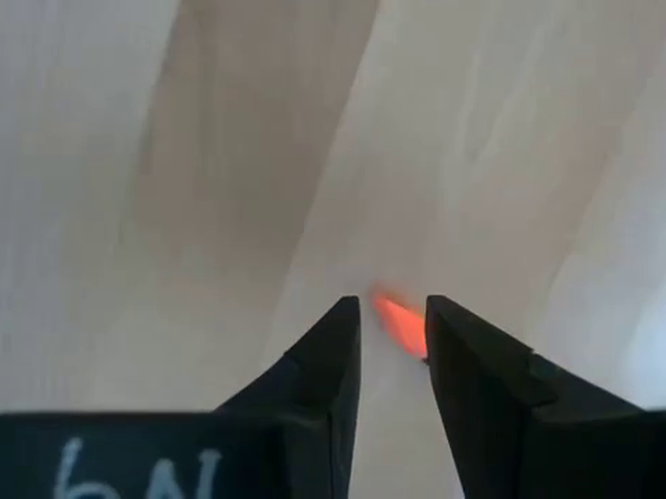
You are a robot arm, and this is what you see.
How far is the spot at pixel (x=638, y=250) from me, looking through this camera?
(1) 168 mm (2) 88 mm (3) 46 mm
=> 1
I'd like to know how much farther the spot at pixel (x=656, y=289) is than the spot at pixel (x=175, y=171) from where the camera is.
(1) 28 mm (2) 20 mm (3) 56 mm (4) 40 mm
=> 3
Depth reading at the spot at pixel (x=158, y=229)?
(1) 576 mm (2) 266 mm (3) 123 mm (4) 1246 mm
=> 3
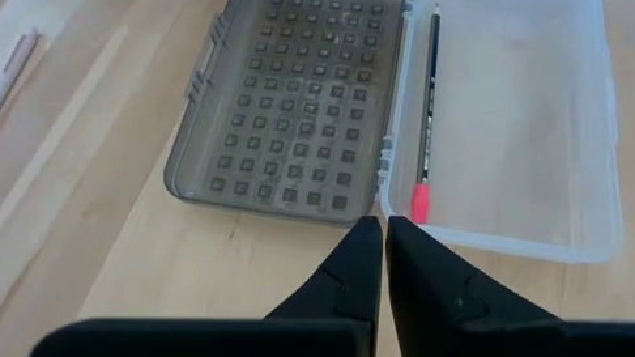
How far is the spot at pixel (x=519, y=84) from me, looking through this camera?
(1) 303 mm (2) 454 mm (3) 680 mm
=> 1
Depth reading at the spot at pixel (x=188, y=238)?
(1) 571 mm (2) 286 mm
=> 2
